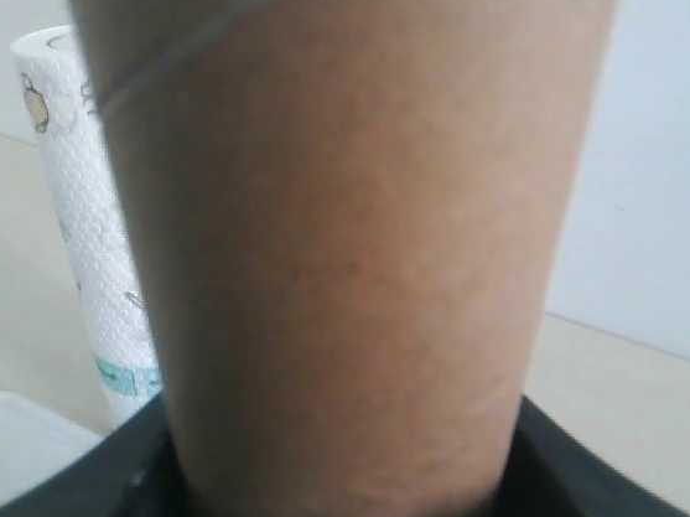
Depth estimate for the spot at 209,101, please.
0.051 meters.
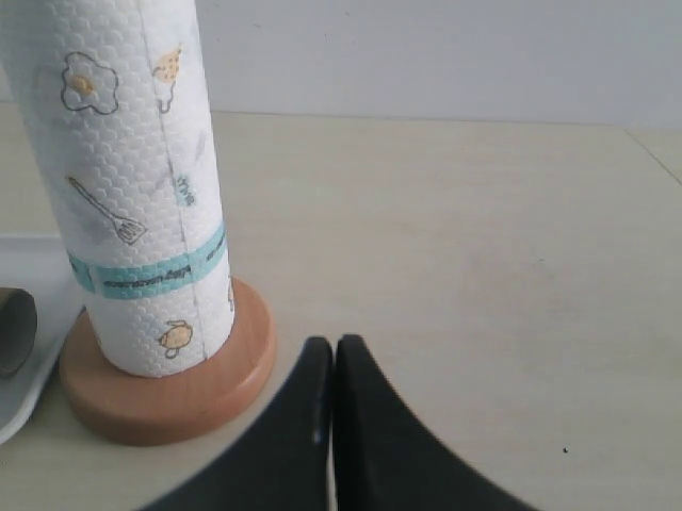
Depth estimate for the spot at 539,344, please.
0.358 meters.
